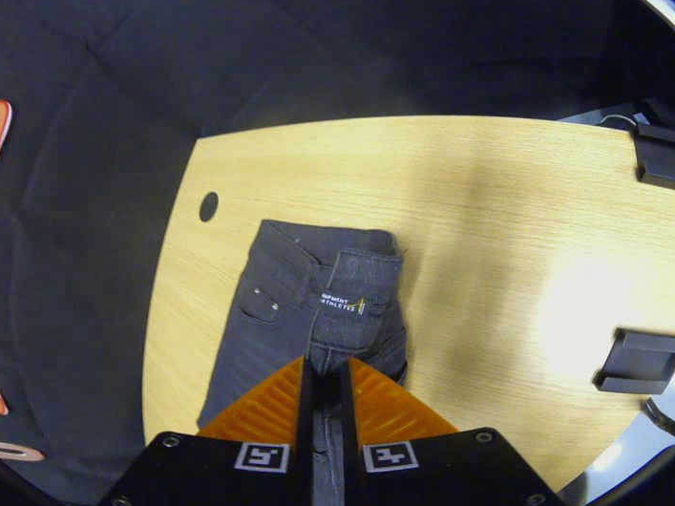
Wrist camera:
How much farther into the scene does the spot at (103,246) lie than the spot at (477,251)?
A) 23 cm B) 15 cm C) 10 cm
B)
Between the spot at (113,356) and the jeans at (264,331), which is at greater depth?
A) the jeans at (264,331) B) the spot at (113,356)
B)
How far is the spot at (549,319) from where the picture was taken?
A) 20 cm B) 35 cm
A)
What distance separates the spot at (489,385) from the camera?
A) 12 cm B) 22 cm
B)
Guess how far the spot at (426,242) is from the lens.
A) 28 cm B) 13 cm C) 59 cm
A)
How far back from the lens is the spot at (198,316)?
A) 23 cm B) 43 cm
B)
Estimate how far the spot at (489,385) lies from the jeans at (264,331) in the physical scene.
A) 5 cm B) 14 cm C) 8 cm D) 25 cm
D)
